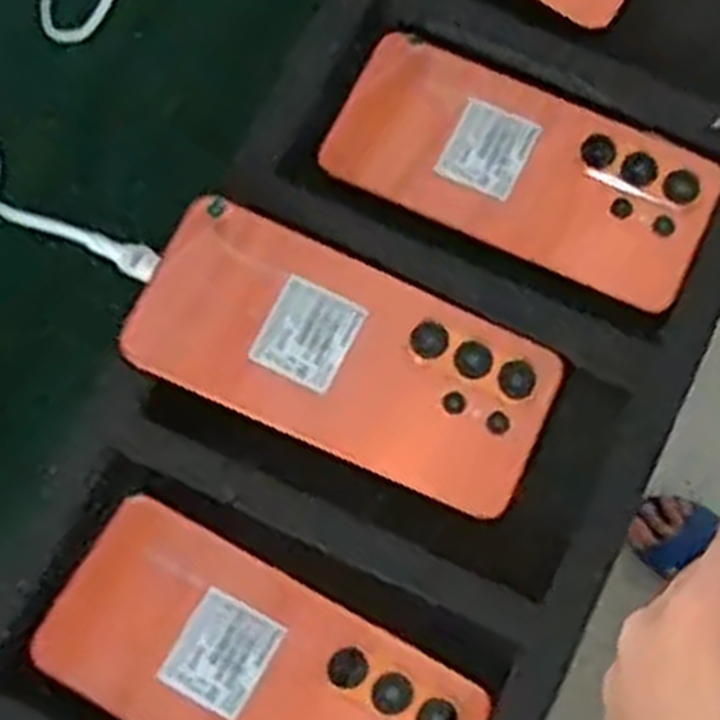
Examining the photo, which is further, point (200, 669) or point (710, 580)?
point (200, 669)

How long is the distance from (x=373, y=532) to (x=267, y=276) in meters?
0.117

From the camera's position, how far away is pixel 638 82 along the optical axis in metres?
0.525

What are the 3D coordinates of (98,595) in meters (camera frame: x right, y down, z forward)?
(-0.103, 0.094, 0.483)

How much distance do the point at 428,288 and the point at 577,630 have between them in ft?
0.515

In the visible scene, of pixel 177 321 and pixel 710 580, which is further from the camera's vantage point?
pixel 177 321

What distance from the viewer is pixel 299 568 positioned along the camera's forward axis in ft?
1.588

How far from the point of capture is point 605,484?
0.477 meters

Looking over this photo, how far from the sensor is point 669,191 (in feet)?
1.672

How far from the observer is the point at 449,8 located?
21.18 inches

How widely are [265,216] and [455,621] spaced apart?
190 mm

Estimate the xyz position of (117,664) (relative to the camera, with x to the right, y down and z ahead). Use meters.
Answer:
(-0.093, 0.119, 0.473)

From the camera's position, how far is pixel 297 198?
0.513 m

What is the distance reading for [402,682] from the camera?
0.458 metres

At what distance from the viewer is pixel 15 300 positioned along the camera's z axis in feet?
2.282

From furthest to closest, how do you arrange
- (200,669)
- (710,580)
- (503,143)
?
1. (503,143)
2. (200,669)
3. (710,580)

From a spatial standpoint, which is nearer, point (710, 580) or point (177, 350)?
point (710, 580)

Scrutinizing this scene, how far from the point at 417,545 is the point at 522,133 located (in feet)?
0.628

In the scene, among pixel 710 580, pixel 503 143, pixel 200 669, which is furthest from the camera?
pixel 503 143

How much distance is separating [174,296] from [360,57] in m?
0.144

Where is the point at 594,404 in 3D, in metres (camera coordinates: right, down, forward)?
(0.100, 0.019, 0.488)

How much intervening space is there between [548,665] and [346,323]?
163mm

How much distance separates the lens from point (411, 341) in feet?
1.615
